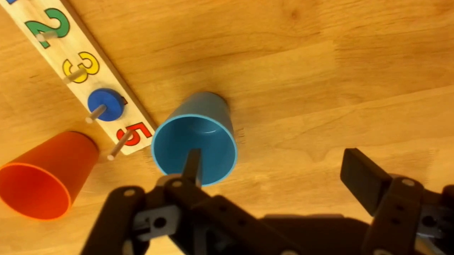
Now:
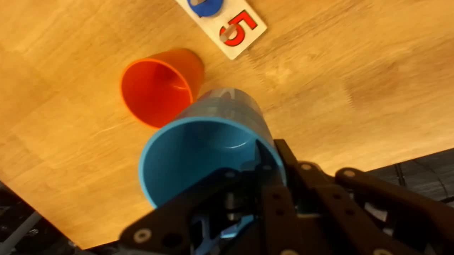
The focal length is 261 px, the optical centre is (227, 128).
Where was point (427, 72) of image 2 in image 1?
[279, 194]
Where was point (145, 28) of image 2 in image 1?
[43, 107]
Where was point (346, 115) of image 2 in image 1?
hidden
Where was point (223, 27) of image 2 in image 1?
[120, 129]
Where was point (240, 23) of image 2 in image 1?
[137, 130]
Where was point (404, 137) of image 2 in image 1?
hidden
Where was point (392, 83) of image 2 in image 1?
[255, 196]
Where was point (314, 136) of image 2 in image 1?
hidden
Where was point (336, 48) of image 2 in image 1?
hidden
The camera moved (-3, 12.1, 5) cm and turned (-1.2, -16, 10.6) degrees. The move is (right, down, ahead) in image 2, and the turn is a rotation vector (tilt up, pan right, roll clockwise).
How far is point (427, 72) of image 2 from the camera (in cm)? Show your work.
Same point in image 1: (279, 194)
Lens distortion: small
With the camera's turn undone = (279, 194) rotated by (1.2, 16, -10.6) degrees = (373, 176)
Parallax in y = 176 − 72 = 104 px
Pixels from centre = 176 − 128 = 48 px
Depth = (focal length × move down − pixels from centre × move ahead) ÷ parallax = (261 × 12.1 − 48 × 5) ÷ 104 = (3158.1 − 240) ÷ 104 = 2918.1 ÷ 104 = 28.1 cm
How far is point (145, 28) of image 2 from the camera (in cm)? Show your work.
Same point in image 1: (43, 107)
Lens distortion: small
With the camera's turn undone = (43, 107) rotated by (1.2, 16, -10.6) degrees = (135, 128)
Parallax in y = 128 − 28 = 100 px
Pixels from centre = 128 − 128 = 0 px
Depth = (focal length × move down − pixels from centre × move ahead) ÷ parallax = (261 × 12.1 − 0 × 5) ÷ 100 = (3158.1 − 0) ÷ 100 = 3158.1 ÷ 100 = 31.6 cm
